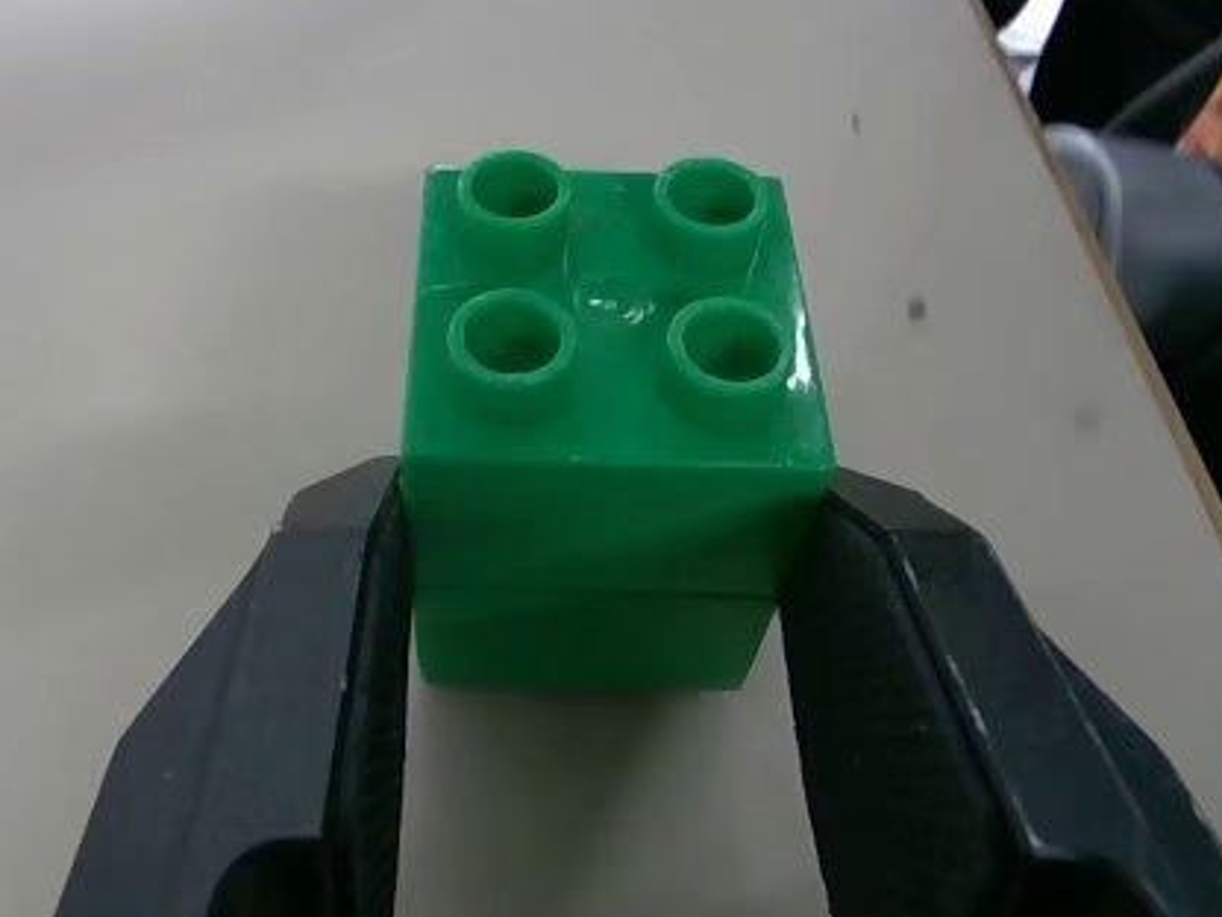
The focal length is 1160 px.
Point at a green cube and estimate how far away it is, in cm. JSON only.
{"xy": [618, 433], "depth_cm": 8.8}
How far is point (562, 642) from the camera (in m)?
0.106
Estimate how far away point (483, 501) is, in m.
0.091
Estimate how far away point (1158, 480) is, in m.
0.128
